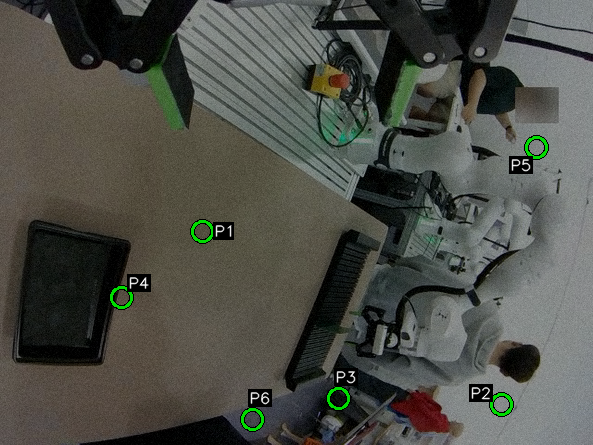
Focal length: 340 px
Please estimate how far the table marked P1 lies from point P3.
Straight-line distance, the table marked P1 to point P3: 3.64 metres.
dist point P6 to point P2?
Point P2 lies at a distance from point P6 of about 3.38 metres.
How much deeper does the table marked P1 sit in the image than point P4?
Relative to the camera, the table marked P1 is deeper than point P4 by 0.09 metres.
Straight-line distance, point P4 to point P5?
Taking depth into account, point P4 and point P5 are 4.64 metres apart.
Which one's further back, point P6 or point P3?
Checking point P6 against point P3, the farther from the camera turns out to be point P3.
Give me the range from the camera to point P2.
Point P2 appears at a camera distance of 3.37 metres.
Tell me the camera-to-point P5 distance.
From the lens, point P5 is about 3.44 metres away.
